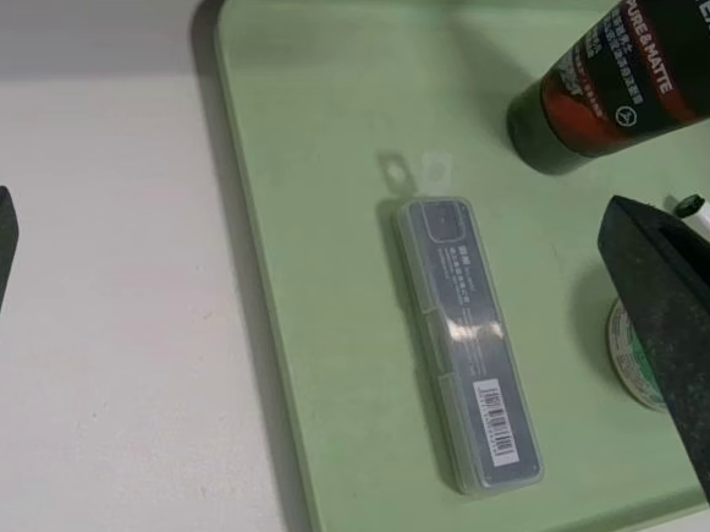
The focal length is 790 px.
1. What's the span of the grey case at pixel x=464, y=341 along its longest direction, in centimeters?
approx. 12.5 cm
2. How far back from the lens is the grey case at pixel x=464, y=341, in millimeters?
approx. 327 mm
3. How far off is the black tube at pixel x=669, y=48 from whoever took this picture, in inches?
approx. 12.5 in
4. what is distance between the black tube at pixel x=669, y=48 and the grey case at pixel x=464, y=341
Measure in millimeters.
approx. 145 mm
